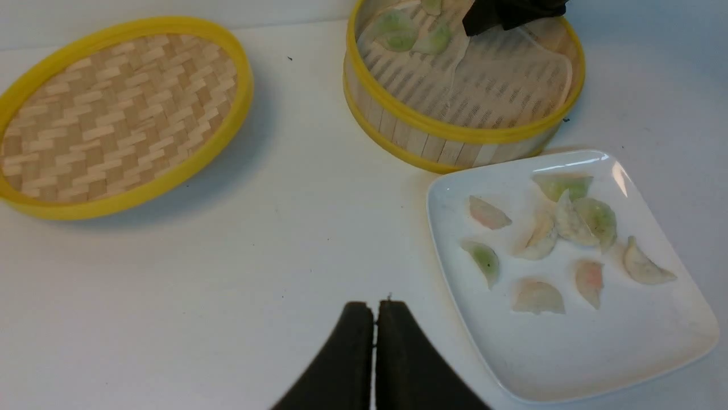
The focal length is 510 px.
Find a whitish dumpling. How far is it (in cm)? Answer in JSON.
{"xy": [539, 298], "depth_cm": 48.3}
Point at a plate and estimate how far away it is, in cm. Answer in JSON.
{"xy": [582, 353], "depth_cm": 46.4}
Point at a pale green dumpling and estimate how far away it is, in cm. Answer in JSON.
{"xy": [430, 44], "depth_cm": 60.8}
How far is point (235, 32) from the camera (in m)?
0.632
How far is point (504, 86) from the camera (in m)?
0.592
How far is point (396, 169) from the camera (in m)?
0.550
